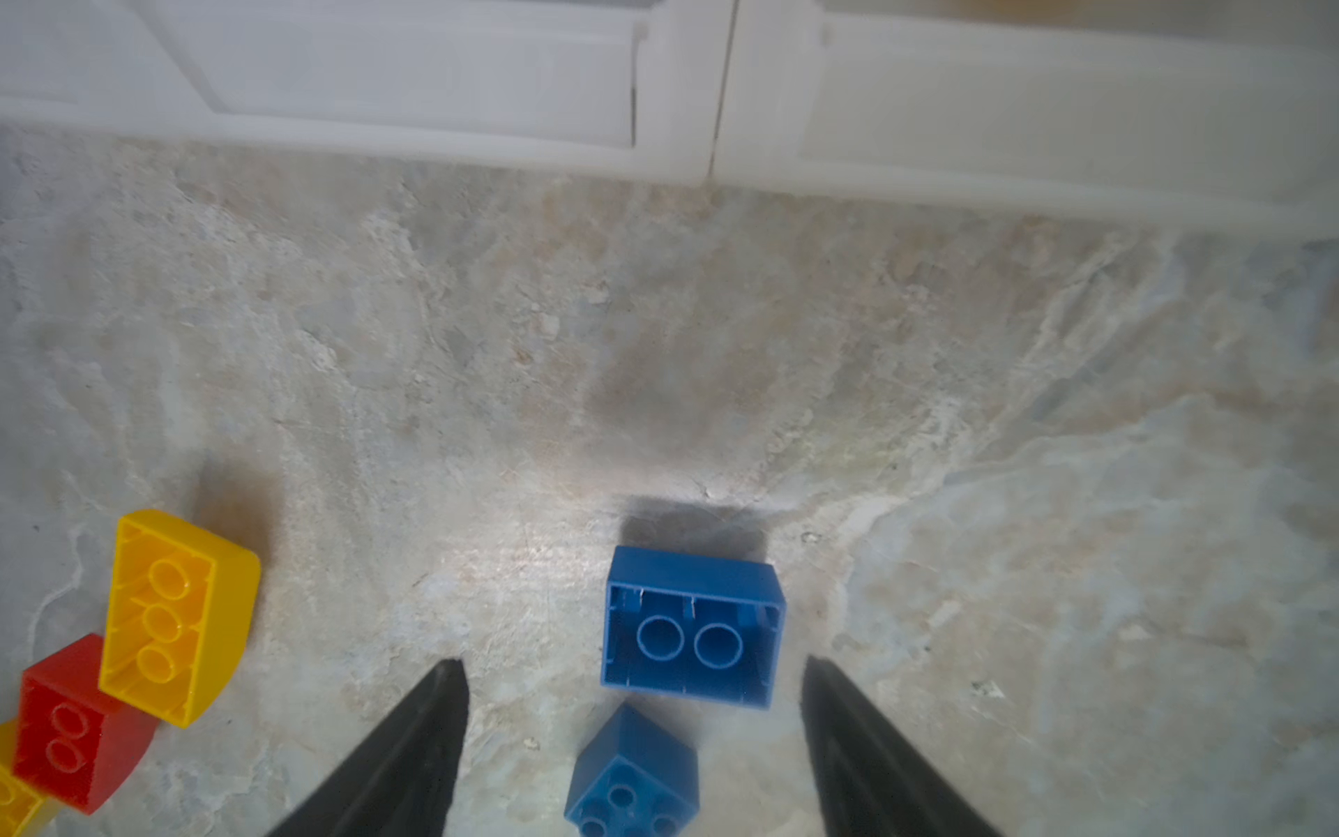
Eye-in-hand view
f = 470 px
Would a person carrying the yellow lego at (183, 577) over to the small blue brick at (694, 617) have to move it toward the right or the left side of the photo?
A. right
B. left
A
Is the width of the small blue brick at (694, 617) greater than 2 centimeters?
A. No
B. Yes
B
